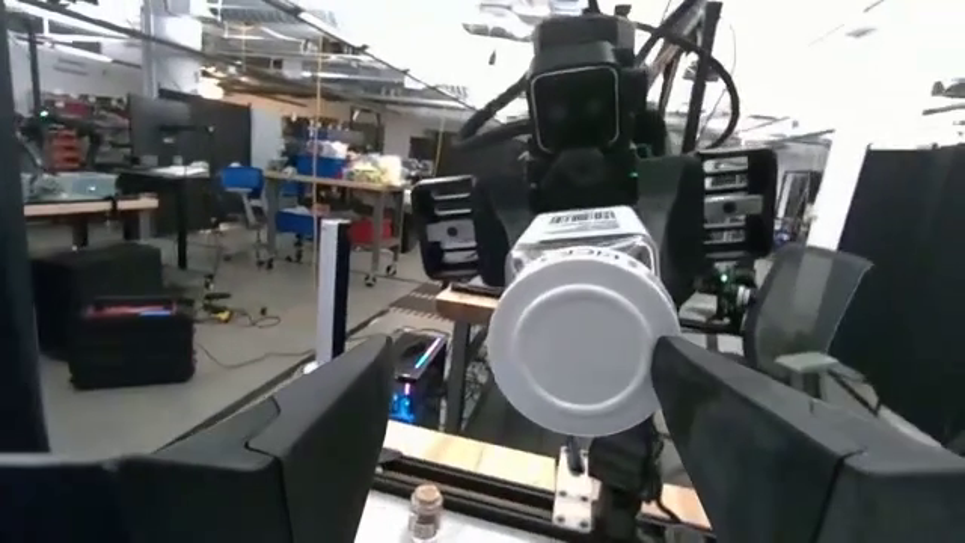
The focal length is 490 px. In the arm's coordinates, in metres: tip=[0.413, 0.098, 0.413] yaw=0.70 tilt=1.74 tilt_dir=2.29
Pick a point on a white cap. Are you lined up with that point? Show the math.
White cap: pixel (584, 315)
Where the gripper would land if lowered vertically: (531, 360)
Gap right in the picture ≈ 0.010 m
Gap up in the picture ≈ -0.001 m
Picture right, in the arm's axes = (cos(yaw), sin(yaw)) = (cos(0.70), sin(0.70)) = (0.765, 0.644)
Picture up, in the arm's axes = (-sin(yaw), cos(yaw)) = (-0.644, 0.765)
Move = gap right × picture right + gap up × picture up = 0.010 × (0.765, 0.644) + (-0.001) × (-0.644, 0.765) = (0.008, 0.006) m
Goal = tip + move = (0.413, 0.098) + (0.008, 0.006) = (0.421, 0.104) m
Distance to move = √(0.008² + 0.006²) = 0.010 m
Lined up (within 0.02 m)? 0.010 < 0.02, so yes
